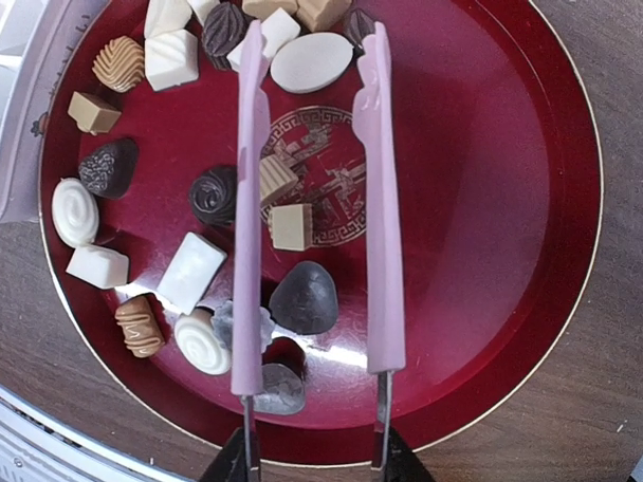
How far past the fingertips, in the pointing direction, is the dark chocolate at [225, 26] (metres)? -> 0.117 meters along the approach axis.
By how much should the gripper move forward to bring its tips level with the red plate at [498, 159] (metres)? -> Still 0.112 meters.
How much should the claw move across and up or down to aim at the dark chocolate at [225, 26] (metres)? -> 0.043 meters to the left and 0.128 meters up, then it's aligned.
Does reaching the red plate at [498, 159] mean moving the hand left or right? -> Confirmed: right.
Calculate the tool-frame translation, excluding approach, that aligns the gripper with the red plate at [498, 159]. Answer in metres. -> In the gripper's own frame, pointing the fingers straight at the red plate at [498, 159] calls for a shift of 0.098 meters to the right and 0.064 meters up.
